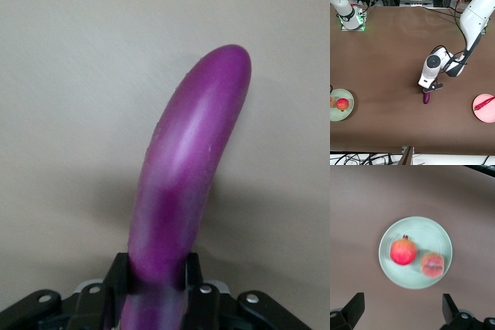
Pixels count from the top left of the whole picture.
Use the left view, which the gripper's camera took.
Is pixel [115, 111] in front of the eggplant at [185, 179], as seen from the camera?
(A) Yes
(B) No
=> B
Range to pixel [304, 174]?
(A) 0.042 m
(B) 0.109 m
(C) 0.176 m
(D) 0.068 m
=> C
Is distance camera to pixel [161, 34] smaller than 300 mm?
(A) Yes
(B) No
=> A
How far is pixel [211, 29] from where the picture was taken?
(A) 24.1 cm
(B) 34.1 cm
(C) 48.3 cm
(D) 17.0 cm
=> D
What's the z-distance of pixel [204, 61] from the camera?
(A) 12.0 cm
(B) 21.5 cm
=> A
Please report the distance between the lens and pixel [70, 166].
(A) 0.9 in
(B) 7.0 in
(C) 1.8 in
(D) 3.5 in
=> B
